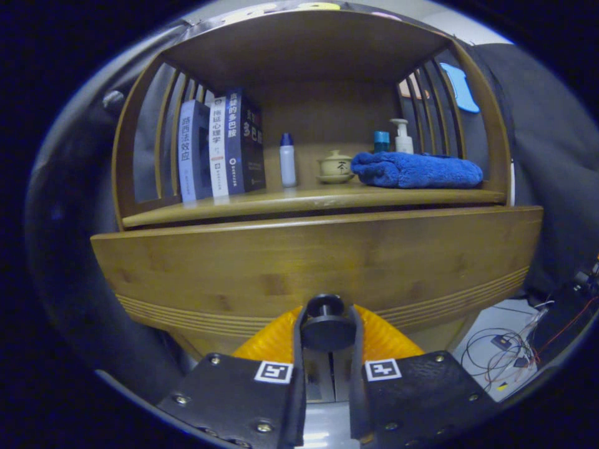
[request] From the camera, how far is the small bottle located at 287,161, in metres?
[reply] Roughly 0.42 m.
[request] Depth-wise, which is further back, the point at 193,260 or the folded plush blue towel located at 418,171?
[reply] Probably the folded plush blue towel located at 418,171.
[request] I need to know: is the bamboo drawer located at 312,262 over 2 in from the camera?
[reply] yes
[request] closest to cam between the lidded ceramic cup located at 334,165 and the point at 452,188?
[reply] The point at 452,188, by the look of it.
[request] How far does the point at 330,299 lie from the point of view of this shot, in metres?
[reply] It's 0.15 m away.
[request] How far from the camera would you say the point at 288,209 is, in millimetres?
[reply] The depth is 192 mm.
